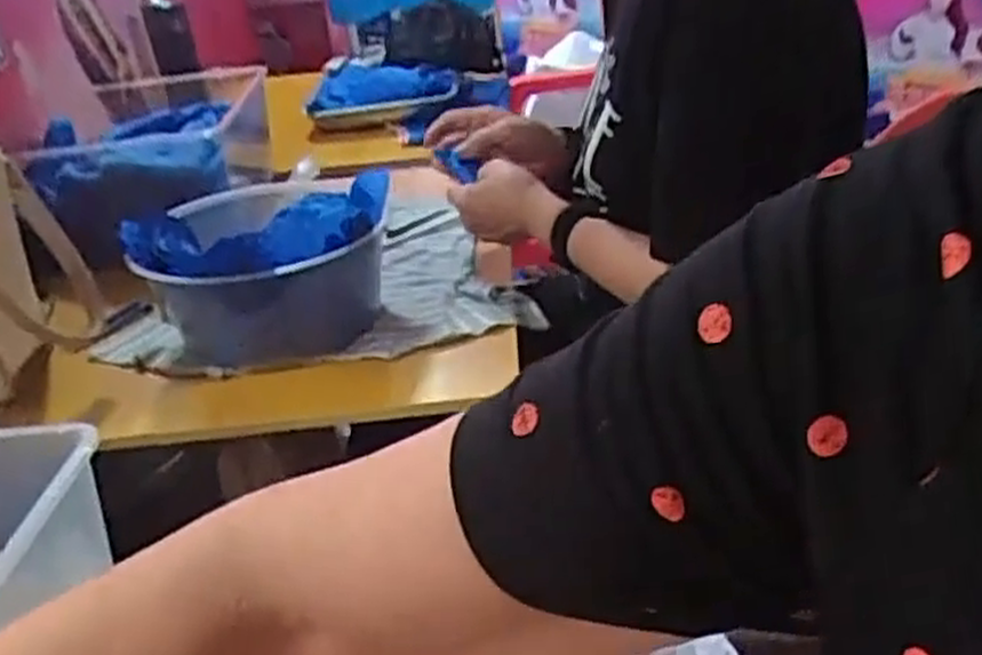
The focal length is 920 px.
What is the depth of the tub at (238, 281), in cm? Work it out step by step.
Edges: (125, 261), (384, 226)
Real size ~ 24.2 cm
Size in the image = sqrt((384 - 125)**2 + (261 - 226)**2) = 261 px
Distance from the camera = focal length * real size / size in the image = 920 * 24.2 / 261 = 85.3 cm
